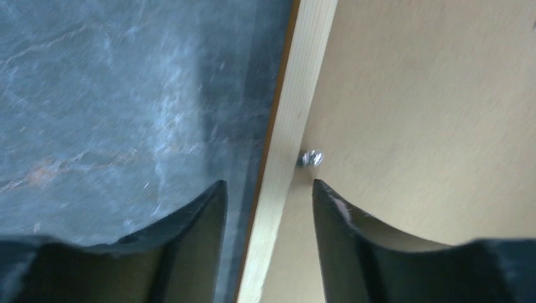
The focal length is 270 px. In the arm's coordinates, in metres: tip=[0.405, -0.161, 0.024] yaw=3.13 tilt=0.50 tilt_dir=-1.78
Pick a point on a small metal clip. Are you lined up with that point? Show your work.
Small metal clip: at (310, 158)
Spot straight below the gripper: (267, 181)
Gap right in the image ≈ 0.025 m
Gap up in the image ≈ 0.010 m
Image right, in the arm's axes = (cos(yaw), sin(yaw)) = (cos(3.13), sin(3.13)) = (-1.000, 0.012)
Image up, in the arm's axes = (-sin(yaw), cos(yaw)) = (-0.012, -1.000)
Move = gap right × image right + gap up × image up = 0.025 × (-1.000, 0.012) + 0.010 × (-0.012, -1.000) = (-0.025, -0.010) m
New position = tip + move = (0.405, -0.161) + (-0.025, -0.010) = (0.380, -0.171) m
Length of the move = √((-0.025)² + (-0.010)²) = 0.027 m
Lined up (within 0.02 m)? 0.027 ≥ 0.02, so no
